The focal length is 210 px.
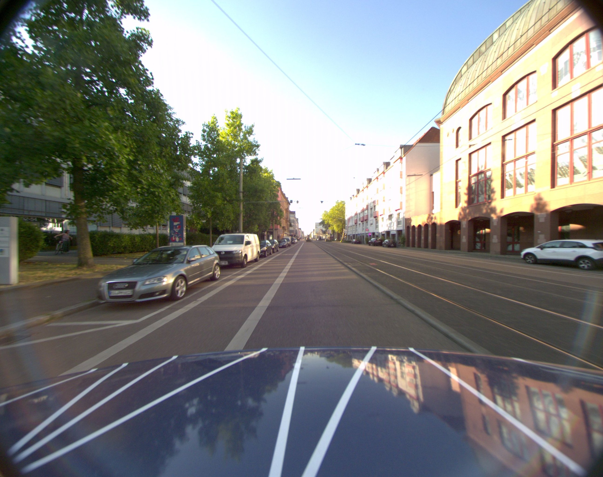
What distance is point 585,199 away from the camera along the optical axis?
41.8 ft

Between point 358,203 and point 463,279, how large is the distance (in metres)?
63.1

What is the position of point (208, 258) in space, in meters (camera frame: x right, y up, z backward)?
(-3.49, -0.67, -7.86)

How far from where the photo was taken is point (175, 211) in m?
10.1

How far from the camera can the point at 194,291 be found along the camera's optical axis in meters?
7.11

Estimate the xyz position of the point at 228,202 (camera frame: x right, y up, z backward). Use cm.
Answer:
(-895, 457, -2546)

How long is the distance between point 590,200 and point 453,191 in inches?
483

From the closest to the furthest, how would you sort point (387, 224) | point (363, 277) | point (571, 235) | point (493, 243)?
point (363, 277), point (571, 235), point (493, 243), point (387, 224)

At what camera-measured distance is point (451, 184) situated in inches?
973

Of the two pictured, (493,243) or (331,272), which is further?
(493,243)

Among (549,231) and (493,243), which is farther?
(493,243)

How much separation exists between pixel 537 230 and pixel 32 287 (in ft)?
88.8

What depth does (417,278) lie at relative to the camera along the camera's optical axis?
32.3ft

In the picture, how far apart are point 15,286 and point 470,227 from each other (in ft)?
101

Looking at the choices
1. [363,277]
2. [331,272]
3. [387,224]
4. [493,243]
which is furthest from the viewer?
[387,224]

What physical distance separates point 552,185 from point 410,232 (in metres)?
19.9

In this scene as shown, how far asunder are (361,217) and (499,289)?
5842cm

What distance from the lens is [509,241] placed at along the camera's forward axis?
2093cm

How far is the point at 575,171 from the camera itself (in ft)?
44.3

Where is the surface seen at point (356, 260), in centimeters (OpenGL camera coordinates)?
(451, -168, -1767)

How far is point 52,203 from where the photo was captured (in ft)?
63.1

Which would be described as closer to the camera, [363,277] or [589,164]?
[363,277]

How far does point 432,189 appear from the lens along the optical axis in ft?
118
